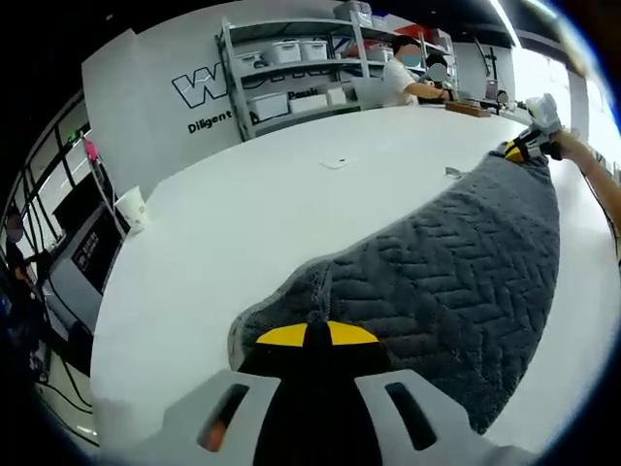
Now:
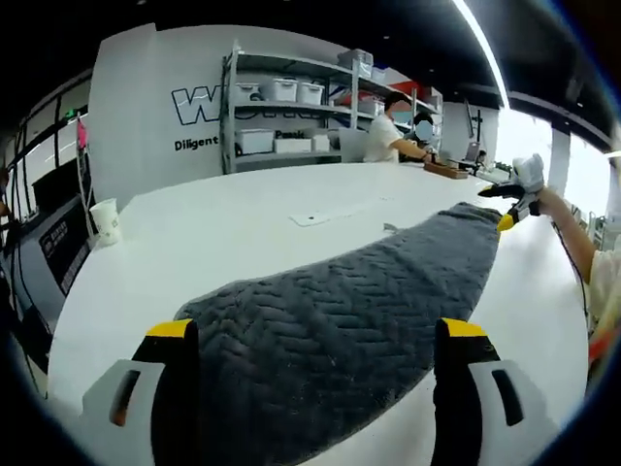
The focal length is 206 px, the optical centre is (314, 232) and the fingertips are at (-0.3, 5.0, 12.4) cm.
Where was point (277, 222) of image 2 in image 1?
[308, 169]
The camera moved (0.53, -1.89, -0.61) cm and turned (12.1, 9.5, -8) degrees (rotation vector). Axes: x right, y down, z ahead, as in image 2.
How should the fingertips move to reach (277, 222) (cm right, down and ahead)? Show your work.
Match in image 1: (308, 169)
Lens distortion: small
Without the rotation = (308, 169) rotated by (-12.1, -9.5, 8) degrees = (280, 211)
Shift in y = 211 − 222 = -11 px
Pixels from centre = 211 − 232 = -21 px
Depth = (focal length × move down − pixels from centre × move ahead) / shift = (206 × (-1.89) − (-21) × (-0.61)) / (-11) = (-389.34 − 12.81) / (-11) = -402.15 / (-11) = 36.6 cm
Right of the camera = (x − centre x) × depth / focal length = (277 − 314) × 36.6 / 206 = -6.6 cm
Down from the camera = (y − centre y) × depth / focal length = (222 − 232) × 36.6 / 206 = -1.8 cm
From the fingertips = (right, down, depth) − fingertips = (-6.6, -1.8, 36.6) − (-0.3, 5.0, 12.4) = (-6.3, -6.8, 24.2) cm
Between the fingers? no
